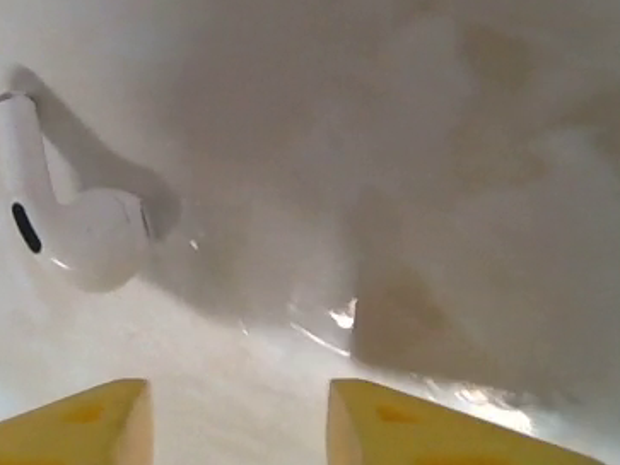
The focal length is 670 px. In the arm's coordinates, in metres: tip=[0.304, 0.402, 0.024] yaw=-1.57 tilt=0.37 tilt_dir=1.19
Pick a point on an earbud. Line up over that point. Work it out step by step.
Earbud: at (93, 236)
Where the gripper would land: (269, 357)
Offset right in the picture ≈ -0.024 m
Offset up in the picture ≈ 0.022 m
Picture right, in the arm's axes = (cos(yaw), sin(yaw)) = (cos(-1.57), sin(-1.57)) = (0.001, -1.000)
Picture up, in the arm's axes = (-sin(yaw), cos(yaw)) = (1.000, 0.001)
Move = offset right × picture right + offset up × picture up = -0.024 × (0.001, -1.000) + 0.022 × (1.000, 0.001) = (0.022, 0.024) m
Target = tip + move = (0.304, 0.402) + (0.022, 0.024) = (0.326, 0.426) m
Length of the move = √(0.022² + 0.024²) = 0.033 m
Lined up already (within 0.02 m)? 0.033 ≥ 0.02, so no
